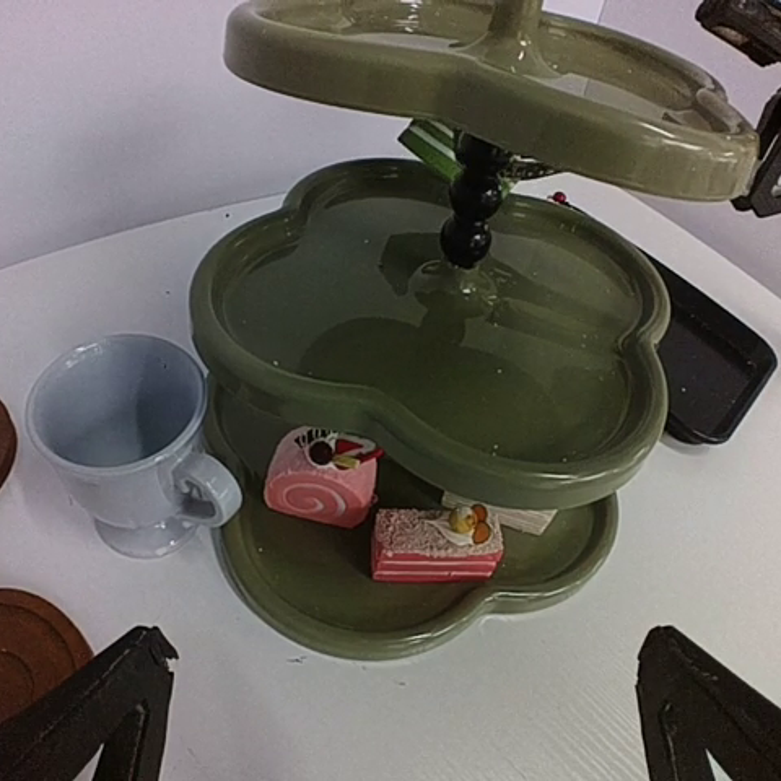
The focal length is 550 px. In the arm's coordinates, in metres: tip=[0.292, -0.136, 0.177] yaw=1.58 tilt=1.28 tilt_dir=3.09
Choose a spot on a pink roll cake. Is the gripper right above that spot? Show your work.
Pink roll cake: pixel (331, 495)
Going straight down, the gripper lands at: (337, 770)
Gap right in the image ≈ -0.015 m
Gap up in the image ≈ 0.136 m
Image right, in the arm's axes = (cos(yaw), sin(yaw)) = (cos(1.58), sin(1.58)) = (-0.009, 1.000)
Image up, in the arm's axes = (-sin(yaw), cos(yaw)) = (-1.000, -0.009)
Move = gap right × image right + gap up × image up = -0.015 × (-0.009, 1.000) + 0.136 × (-1.000, -0.009) = (-0.136, -0.016) m
Goal = tip + move = (0.292, -0.136) + (-0.136, -0.016) = (0.156, -0.152) m
Length of the move = √((-0.136)² + (-0.016)²) = 0.137 m
Lined up (within 0.02 m)? 0.137 ≥ 0.02, so no
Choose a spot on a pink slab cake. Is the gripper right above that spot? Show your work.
Pink slab cake: pixel (414, 552)
Going straight down, the gripper lands at: (337, 770)
Gap right in the image ≈ 0.029 m
Gap up in the image ≈ 0.107 m
Image right, in the arm's axes = (cos(yaw), sin(yaw)) = (cos(1.58), sin(1.58)) = (-0.009, 1.000)
Image up, in the arm's axes = (-sin(yaw), cos(yaw)) = (-1.000, -0.009)
Move = gap right × image right + gap up × image up = 0.029 × (-0.009, 1.000) + 0.107 × (-1.000, -0.009) = (-0.107, 0.028) m
Goal = tip + move = (0.292, -0.136) + (-0.107, 0.028) = (0.185, -0.108) m
Length of the move = √((-0.107)² + 0.028²) = 0.111 m
Lined up (within 0.02 m)? 0.111 ≥ 0.02, so no
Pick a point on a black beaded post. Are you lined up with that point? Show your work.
Black beaded post: pixel (475, 194)
Going straight down, the gripper lands at: (337, 770)
Gap right in the image ≈ 0.027 m
Gap up in the image ≈ 0.182 m
Image right, in the arm's axes = (cos(yaw), sin(yaw)) = (cos(1.58), sin(1.58)) = (-0.009, 1.000)
Image up, in the arm's axes = (-sin(yaw), cos(yaw)) = (-1.000, -0.009)
Move = gap right × image right + gap up × image up = 0.027 × (-0.009, 1.000) + 0.182 × (-1.000, -0.009) = (-0.182, 0.025) m
Goal = tip + move = (0.292, -0.136) + (-0.182, 0.025) = (0.110, -0.111) m
Length of the move = √((-0.182)² + 0.025²) = 0.184 m
Lined up (within 0.02 m)? 0.184 ≥ 0.02, so no
